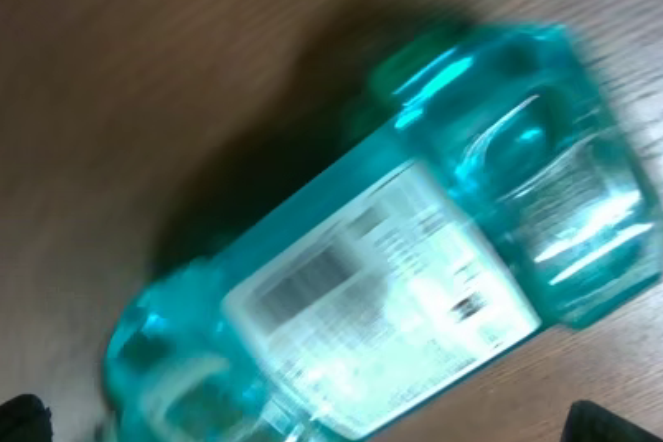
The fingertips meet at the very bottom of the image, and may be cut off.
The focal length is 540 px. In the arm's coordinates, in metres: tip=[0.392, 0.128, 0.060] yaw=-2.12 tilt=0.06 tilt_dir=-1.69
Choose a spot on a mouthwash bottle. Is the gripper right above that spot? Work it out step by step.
Mouthwash bottle: at (470, 235)
Where the gripper would land: (297, 330)
Offset right in the picture ≈ 0.038 m
Offset up in the picture ≈ 0.022 m
Picture right, in the arm's axes = (cos(yaw), sin(yaw)) = (cos(-2.12), sin(-2.12)) = (-0.522, -0.853)
Picture up, in the arm's axes = (-sin(yaw), cos(yaw)) = (0.853, -0.522)
Move = offset right × picture right + offset up × picture up = 0.038 × (-0.522, -0.853) + 0.022 × (0.853, -0.522) = (-0.001, -0.044) m
Goal = tip + move = (0.392, 0.128) + (-0.001, -0.044) = (0.391, 0.084) m
Distance to move = √((-0.001)² + (-0.044)²) = 0.044 m
Lined up (within 0.02 m)? 0.044 ≥ 0.02, so no
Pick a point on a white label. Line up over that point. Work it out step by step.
White label: at (383, 307)
Where the gripper would land: (297, 330)
Offset right in the picture ≈ 0.019 m
Offset up in the picture ≈ 0.006 m
Picture right, in the arm's axes = (cos(yaw), sin(yaw)) = (cos(-2.12), sin(-2.12)) = (-0.522, -0.853)
Picture up, in the arm's axes = (-sin(yaw), cos(yaw)) = (0.853, -0.522)
Move = offset right × picture right + offset up × picture up = 0.019 × (-0.522, -0.853) + 0.006 × (0.853, -0.522) = (-0.005, -0.019) m
Goal = tip + move = (0.392, 0.128) + (-0.005, -0.019) = (0.387, 0.109) m
Distance to move = √((-0.005)² + (-0.019)²) = 0.01965 m
Lined up to begin with (within 0.02 m)? 0.01965 < 0.02, so yes
